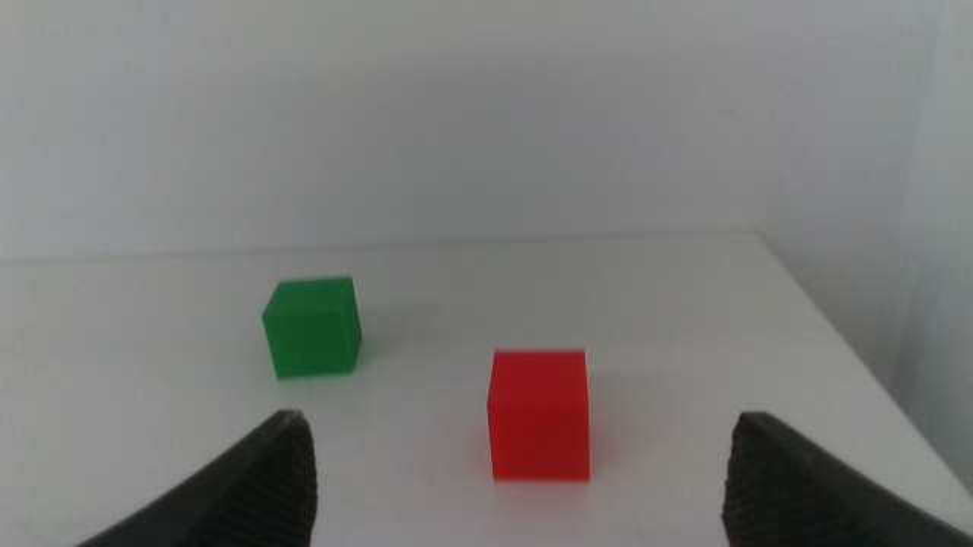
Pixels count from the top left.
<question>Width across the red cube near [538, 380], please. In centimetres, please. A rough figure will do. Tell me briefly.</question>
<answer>Side to side, the width of the red cube near [538, 380] is about 5 cm.</answer>
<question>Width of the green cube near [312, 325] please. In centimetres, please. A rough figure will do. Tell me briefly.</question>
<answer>Width-wise, the green cube near [312, 325] comes in at 6 cm.</answer>
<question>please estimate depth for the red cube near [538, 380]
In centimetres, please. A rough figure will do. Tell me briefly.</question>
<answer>In camera coordinates, the red cube near [538, 380] has a depth of 35 cm.</answer>
